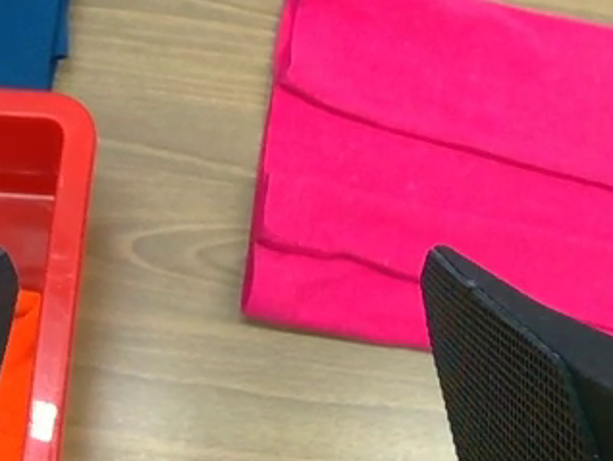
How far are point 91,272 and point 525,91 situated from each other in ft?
0.886

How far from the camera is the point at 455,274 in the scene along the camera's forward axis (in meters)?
0.133

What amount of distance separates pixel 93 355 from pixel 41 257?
0.055 metres

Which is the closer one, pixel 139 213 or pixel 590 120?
pixel 139 213

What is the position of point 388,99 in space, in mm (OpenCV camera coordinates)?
(46, -75, 430)

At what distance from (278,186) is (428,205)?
84 mm

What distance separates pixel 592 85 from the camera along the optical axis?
18.27 inches

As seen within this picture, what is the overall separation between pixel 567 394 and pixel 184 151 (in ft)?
1.098

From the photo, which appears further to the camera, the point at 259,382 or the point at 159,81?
the point at 159,81

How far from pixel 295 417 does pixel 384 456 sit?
4.5cm

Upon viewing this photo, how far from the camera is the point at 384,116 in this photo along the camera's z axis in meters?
0.426

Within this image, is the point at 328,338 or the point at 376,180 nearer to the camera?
the point at 328,338

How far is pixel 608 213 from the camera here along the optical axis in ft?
1.426

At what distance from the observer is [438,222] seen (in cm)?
41.1

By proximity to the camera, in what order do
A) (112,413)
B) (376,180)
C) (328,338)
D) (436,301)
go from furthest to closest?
(376,180)
(328,338)
(112,413)
(436,301)

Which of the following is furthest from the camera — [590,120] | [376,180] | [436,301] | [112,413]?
[590,120]

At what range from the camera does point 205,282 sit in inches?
14.99

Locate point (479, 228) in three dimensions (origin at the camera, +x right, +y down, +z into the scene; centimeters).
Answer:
(9.2, -0.2, 41.5)

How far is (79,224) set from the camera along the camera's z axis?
0.980ft

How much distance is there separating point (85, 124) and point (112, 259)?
0.283 feet

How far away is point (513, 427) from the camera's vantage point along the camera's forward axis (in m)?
0.106

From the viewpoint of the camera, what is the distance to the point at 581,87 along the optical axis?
46.2cm

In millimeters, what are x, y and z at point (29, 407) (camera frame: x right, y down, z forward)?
(-102, 65, 276)
